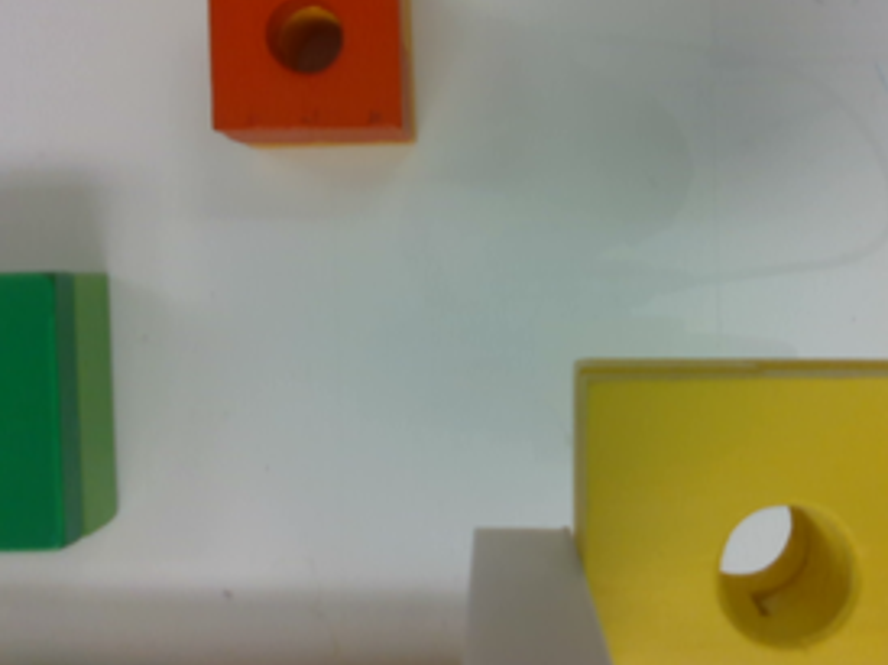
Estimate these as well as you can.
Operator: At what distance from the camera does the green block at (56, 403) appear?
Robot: Roughly 21.4 cm.
